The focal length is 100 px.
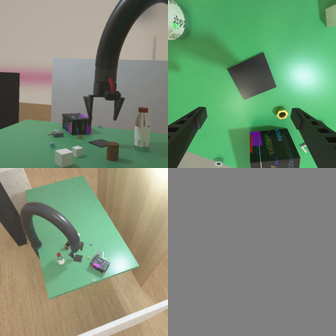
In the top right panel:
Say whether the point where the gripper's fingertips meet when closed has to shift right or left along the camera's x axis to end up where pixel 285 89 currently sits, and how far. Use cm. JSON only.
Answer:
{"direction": "right", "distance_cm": 6.2}

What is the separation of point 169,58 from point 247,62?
11.7 cm

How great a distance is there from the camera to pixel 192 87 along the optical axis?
168 mm

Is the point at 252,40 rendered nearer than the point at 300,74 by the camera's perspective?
Yes

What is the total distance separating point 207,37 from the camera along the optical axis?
0.140m

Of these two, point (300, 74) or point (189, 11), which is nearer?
point (189, 11)

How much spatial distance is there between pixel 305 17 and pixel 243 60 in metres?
0.102

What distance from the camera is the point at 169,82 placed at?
0.536 feet

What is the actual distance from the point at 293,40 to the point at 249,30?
6.5 centimetres

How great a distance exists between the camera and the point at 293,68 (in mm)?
161

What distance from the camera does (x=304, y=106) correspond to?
189 millimetres

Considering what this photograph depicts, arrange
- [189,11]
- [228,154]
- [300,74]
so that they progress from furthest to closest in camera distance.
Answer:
1. [228,154]
2. [300,74]
3. [189,11]

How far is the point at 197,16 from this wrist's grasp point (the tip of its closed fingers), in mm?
139

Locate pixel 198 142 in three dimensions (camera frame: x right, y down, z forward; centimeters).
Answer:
(-11.7, 12.8, 21.6)

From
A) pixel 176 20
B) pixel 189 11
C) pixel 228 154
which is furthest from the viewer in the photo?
pixel 228 154

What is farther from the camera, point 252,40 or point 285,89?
point 285,89

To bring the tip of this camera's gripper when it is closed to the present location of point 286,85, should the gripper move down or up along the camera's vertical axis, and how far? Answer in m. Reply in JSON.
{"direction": "up", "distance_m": 0.024}

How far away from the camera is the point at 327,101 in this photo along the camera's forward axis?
0.186 metres

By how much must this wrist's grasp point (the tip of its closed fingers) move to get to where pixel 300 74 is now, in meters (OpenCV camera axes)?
(0.082, -0.042, 0.069)

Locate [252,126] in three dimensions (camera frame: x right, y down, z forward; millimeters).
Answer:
(0, 86, 203)

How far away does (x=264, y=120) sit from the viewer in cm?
19.9

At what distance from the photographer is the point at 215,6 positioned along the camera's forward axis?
127mm

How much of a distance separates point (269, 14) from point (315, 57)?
0.309ft

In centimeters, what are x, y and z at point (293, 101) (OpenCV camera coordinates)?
(7.6, 3.3, 18.4)

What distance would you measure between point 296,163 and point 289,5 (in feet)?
0.751

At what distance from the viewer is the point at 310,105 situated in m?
0.188

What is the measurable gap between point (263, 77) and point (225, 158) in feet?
0.716
